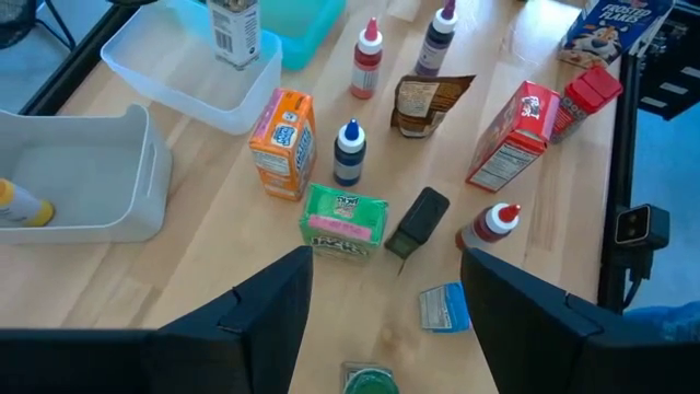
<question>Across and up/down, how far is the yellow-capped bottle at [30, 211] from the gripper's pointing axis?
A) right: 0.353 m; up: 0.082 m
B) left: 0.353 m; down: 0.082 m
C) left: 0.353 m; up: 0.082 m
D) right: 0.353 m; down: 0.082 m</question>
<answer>B)</answer>
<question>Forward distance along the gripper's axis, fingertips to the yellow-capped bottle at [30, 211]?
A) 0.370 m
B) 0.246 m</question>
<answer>B)</answer>
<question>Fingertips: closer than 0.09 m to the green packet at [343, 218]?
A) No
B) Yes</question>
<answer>A)</answer>
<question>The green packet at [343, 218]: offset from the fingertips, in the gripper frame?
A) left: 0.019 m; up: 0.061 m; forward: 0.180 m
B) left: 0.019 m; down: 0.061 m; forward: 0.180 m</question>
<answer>B)</answer>
